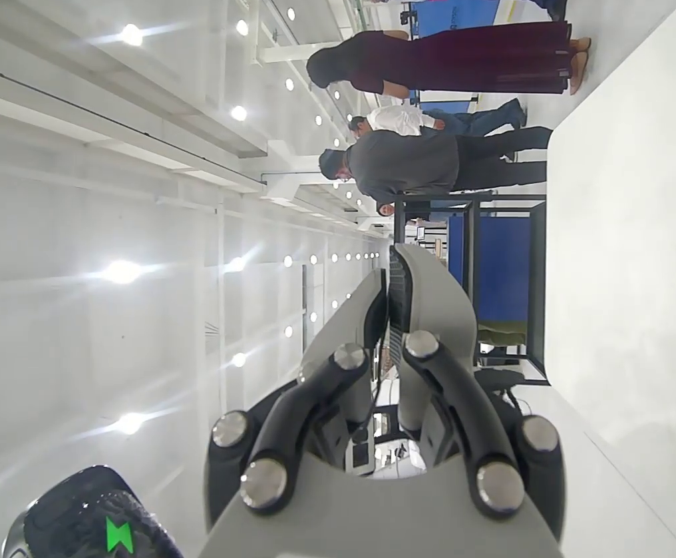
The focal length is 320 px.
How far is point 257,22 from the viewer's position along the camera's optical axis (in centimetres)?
397.3

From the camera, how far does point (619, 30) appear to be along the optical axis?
4.164 feet

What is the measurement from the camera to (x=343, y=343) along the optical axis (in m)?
0.096

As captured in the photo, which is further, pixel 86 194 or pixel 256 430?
pixel 86 194

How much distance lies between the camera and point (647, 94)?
0.350m

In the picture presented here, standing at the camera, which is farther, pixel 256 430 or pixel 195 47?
pixel 195 47

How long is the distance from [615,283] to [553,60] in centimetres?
177.4

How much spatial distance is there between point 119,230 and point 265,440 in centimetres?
349.3

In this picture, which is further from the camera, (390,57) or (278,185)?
(278,185)

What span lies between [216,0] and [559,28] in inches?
149.11

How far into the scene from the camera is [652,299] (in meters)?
0.359

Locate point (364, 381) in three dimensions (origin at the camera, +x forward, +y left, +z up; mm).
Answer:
(87, -8, -28)

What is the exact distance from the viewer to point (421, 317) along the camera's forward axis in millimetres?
98

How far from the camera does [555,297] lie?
2.208 feet

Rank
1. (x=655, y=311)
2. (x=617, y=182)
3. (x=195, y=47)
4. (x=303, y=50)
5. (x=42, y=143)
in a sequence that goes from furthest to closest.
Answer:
(x=303, y=50) > (x=195, y=47) > (x=42, y=143) > (x=617, y=182) > (x=655, y=311)

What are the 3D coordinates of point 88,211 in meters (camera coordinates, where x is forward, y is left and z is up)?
(2.760, 2.034, 0.551)

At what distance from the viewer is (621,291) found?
1.400ft

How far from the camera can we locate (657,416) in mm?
342

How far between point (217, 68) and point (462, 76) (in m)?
3.056

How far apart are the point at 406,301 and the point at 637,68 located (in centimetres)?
55.3

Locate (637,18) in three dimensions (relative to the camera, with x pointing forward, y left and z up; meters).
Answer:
(1.137, -1.304, 1.150)

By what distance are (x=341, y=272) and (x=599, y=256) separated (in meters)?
5.657

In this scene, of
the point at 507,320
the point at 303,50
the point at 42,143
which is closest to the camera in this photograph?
the point at 507,320
